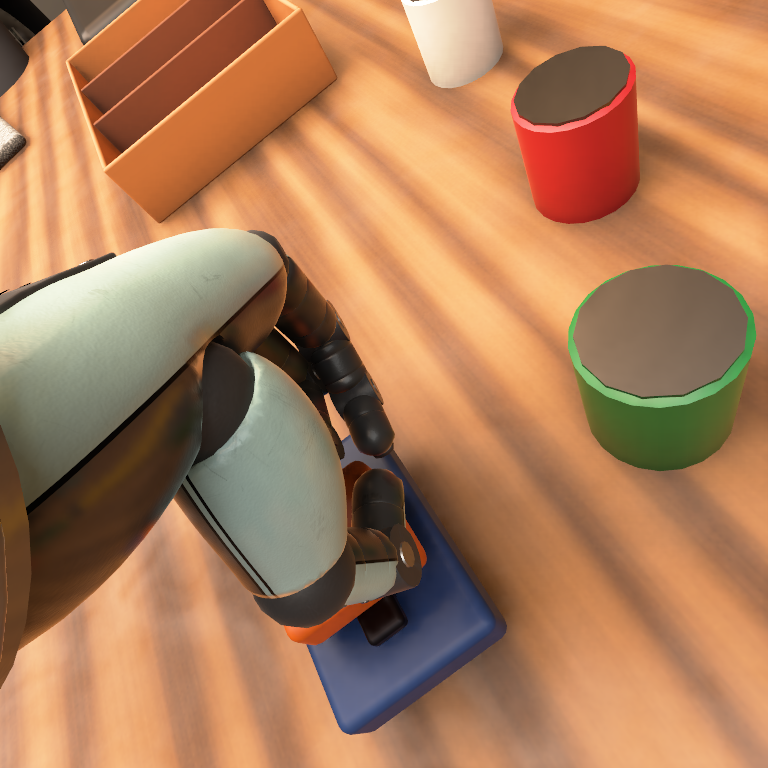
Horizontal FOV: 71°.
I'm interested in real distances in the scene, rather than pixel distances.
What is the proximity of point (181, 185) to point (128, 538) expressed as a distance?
1.322 feet

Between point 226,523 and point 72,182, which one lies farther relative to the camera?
point 72,182

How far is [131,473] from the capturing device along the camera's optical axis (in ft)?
0.218

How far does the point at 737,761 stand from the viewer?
0.149m

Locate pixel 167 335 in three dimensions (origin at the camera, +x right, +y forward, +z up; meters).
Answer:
(-0.032, 0.079, 0.007)

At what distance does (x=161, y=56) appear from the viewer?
50.6 cm

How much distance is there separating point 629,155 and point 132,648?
314 mm

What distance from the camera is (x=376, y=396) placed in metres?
0.180

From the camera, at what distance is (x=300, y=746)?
0.651 ft

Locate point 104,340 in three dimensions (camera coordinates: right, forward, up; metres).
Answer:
(-0.037, 0.070, 0.006)

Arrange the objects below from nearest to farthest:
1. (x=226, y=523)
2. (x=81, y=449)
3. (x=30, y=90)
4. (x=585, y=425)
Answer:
(x=81, y=449) < (x=226, y=523) < (x=585, y=425) < (x=30, y=90)

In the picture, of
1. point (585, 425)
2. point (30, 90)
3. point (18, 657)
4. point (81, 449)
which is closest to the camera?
point (81, 449)

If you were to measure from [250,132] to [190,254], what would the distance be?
14.12 inches

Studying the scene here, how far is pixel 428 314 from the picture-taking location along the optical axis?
0.269m

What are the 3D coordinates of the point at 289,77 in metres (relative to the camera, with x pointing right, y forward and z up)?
(-0.070, 0.397, 0.226)

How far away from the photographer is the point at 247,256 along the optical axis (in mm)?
113

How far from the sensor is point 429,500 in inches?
8.76

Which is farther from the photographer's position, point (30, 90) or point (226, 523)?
point (30, 90)

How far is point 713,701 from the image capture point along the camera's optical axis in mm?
157

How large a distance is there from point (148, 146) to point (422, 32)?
0.205 meters

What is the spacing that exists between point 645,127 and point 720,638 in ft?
0.759

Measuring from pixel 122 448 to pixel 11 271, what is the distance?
1.792 ft

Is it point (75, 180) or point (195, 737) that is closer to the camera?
point (195, 737)
